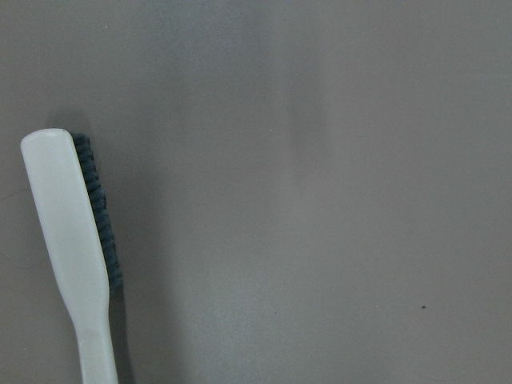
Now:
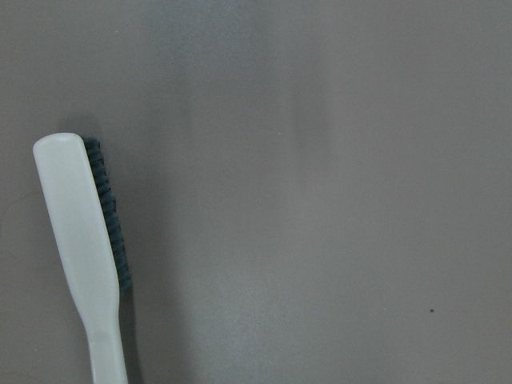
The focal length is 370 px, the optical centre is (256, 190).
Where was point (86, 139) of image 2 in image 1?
[75, 135]
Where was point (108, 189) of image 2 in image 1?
[98, 185]
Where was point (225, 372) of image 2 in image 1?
[216, 370]
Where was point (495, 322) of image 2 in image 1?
[486, 318]
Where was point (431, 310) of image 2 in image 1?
[423, 307]
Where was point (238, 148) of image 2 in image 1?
[230, 144]
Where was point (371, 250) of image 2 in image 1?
[363, 247]
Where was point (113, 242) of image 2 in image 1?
[102, 240]
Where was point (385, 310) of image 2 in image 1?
[376, 306]
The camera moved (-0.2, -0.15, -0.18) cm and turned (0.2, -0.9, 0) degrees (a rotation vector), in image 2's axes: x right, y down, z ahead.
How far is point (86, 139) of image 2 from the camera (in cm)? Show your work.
Same point in image 1: (75, 135)
Lens distortion: small
Without the rotation = (75, 135) rotated by (-0.2, 0.9, 0) degrees = (82, 137)
Parallax in x = 82 − 86 = -4 px, too small to triangulate
Depth by eye ≈ 32.7 cm
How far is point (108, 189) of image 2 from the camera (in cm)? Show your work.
Same point in image 1: (98, 185)
Lens distortion: small
Without the rotation = (98, 185) rotated by (-0.2, 0.9, 0) degrees = (105, 186)
Parallax in x = 105 − 108 = -3 px, too small to triangulate
Depth by eye ≈ 33.2 cm
